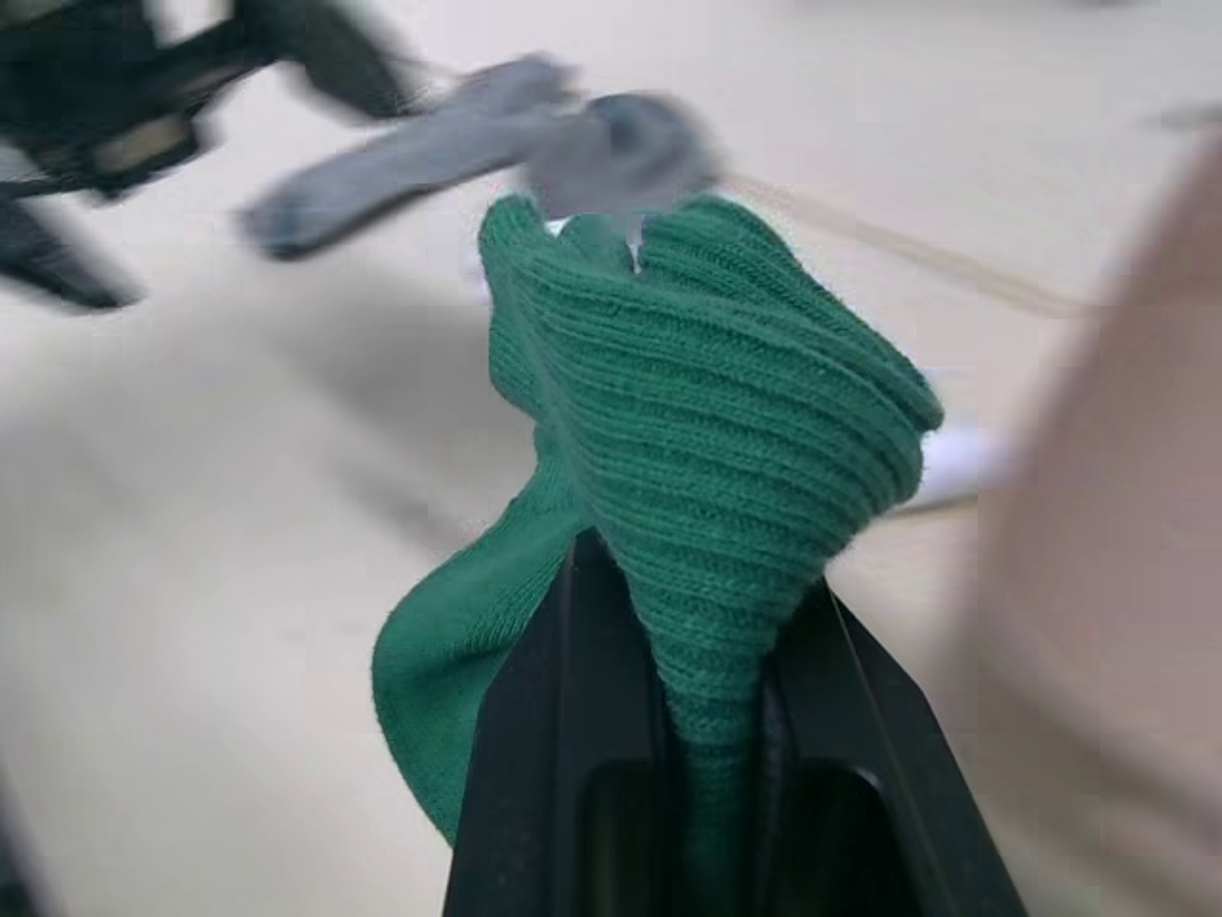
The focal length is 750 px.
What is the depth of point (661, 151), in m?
0.422
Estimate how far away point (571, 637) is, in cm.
6.4
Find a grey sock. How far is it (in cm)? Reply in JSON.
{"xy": [485, 128], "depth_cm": 46.6}
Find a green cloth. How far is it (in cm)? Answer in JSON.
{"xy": [728, 421], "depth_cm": 6.1}
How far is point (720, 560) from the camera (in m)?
0.061
